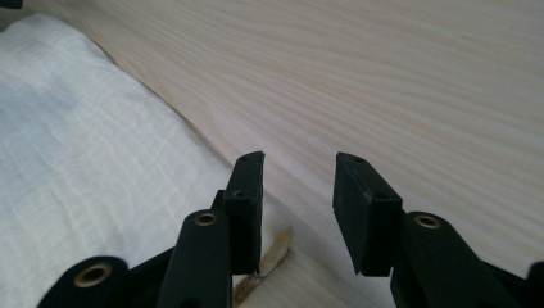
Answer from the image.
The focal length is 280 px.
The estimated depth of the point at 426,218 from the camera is seven centimetres.
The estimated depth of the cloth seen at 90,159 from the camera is seventeen centimetres.
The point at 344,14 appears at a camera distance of twenty-four centimetres.
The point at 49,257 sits fourteen centimetres from the camera.
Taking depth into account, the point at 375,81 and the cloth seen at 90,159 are nineteen centimetres apart.
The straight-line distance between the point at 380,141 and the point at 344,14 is thirteen centimetres.
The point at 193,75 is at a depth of twenty-one centimetres.
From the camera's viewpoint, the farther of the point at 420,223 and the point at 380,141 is the point at 380,141.
